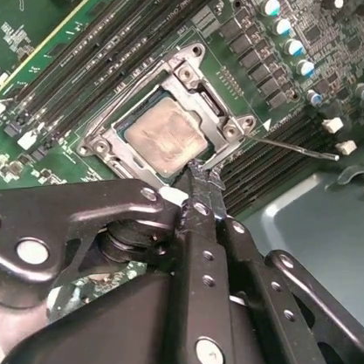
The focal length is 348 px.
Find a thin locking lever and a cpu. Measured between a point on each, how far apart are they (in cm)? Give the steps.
Thin locking lever: pixel (320, 155), depth ≈ 23.7 cm
Cpu: pixel (162, 138), depth ≈ 21.9 cm
Difference across the image ≈ 10.8 cm
Depth difference = 23.7 - 21.9 = 1.8 cm
Distance = √(difference across the image² + depth difference²) = √(10.8² + 1.8²) = 10.9 cm
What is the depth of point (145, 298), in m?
0.08
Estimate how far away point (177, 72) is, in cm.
20.1
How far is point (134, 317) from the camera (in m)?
0.07
